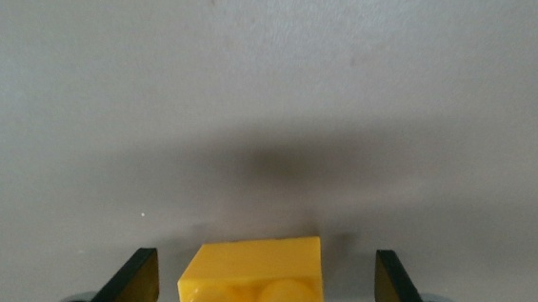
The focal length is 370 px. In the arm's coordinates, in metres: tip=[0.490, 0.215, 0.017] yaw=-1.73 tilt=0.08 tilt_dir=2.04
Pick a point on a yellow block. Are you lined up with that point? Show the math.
Yellow block: at (245, 291)
Going straight down, the gripper lands at: (270, 249)
Gap right in the image ≈ -0.009 m
Gap up in the image ≈ -0.011 m
Image right, in the arm's axes = (cos(yaw), sin(yaw)) = (cos(-1.73), sin(-1.73)) = (-0.159, -0.987)
Image up, in the arm's axes = (-sin(yaw), cos(yaw)) = (0.987, -0.159)
Move = gap right · image right + gap up · image up = -0.009 · (-0.159, -0.987) + (-0.011) · (0.987, -0.159) = (-0.009, 0.011) m
Target = tip + move = (0.490, 0.215) + (-0.009, 0.011) = (0.481, 0.226) m
Length of the move = √((-0.009)² + 0.011²) = 0.014 m
Lined up (within 0.02 m)? 0.014 < 0.02, so yes
